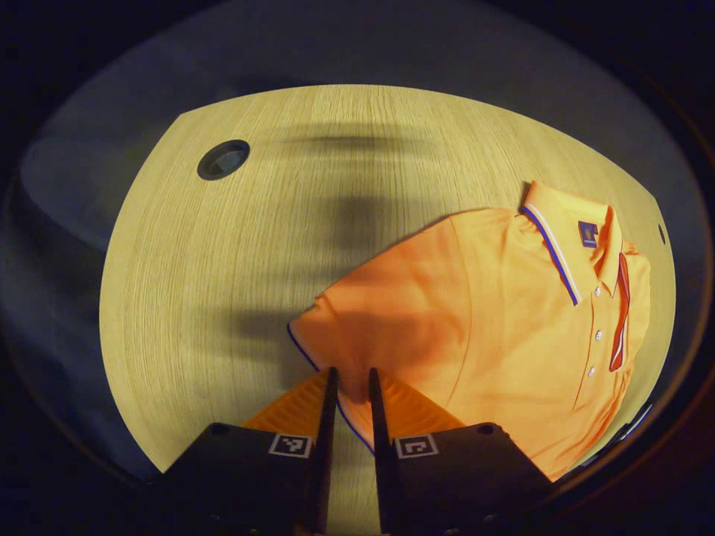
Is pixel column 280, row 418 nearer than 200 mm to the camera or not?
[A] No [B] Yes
B

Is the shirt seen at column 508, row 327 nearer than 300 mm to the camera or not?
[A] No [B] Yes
B

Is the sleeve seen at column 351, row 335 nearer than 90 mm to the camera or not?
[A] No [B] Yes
A

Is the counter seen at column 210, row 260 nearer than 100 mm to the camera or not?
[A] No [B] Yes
A

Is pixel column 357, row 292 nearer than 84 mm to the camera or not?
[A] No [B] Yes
A

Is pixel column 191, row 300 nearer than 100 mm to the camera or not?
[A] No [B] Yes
A

